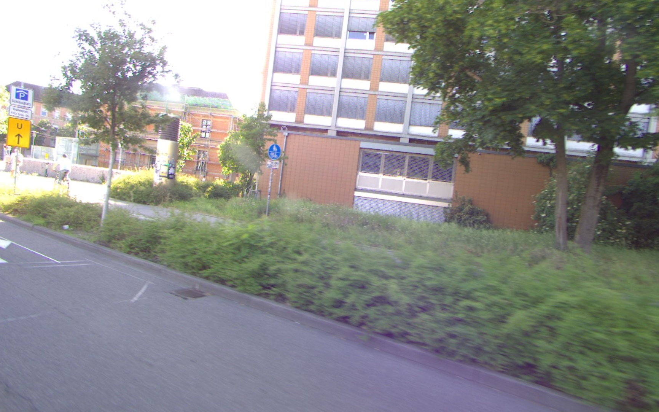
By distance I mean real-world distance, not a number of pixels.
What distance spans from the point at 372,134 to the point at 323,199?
1367 cm

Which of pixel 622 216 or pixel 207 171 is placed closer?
pixel 622 216

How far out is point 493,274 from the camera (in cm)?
455

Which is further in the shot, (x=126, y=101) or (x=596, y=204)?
(x=596, y=204)

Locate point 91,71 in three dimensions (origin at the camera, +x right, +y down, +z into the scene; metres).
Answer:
(-4.89, -2.67, 7.81)

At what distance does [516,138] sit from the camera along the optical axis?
11039 mm

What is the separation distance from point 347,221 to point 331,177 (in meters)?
9.46

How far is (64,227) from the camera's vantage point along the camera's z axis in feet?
29.6

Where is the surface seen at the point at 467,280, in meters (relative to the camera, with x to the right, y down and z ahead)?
(1.65, 0.86, 4.47)

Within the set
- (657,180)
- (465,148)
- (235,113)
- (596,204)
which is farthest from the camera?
(235,113)

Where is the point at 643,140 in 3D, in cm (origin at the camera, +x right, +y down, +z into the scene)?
(782, -157, 927)

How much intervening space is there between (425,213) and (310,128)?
1732cm

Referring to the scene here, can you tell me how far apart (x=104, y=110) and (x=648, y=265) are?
15.6 metres

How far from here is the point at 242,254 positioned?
5.85 metres

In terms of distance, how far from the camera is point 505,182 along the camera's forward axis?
21262 mm

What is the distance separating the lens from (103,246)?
7.64m

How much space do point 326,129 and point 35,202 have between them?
91.2 feet

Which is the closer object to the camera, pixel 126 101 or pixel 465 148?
pixel 126 101

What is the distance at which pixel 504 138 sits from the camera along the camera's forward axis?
388 inches

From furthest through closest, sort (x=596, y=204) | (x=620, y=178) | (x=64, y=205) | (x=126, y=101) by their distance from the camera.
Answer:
(x=620, y=178) → (x=596, y=204) → (x=64, y=205) → (x=126, y=101)

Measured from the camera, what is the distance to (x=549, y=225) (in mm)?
18825

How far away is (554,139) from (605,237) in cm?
1060

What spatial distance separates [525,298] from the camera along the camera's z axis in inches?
167
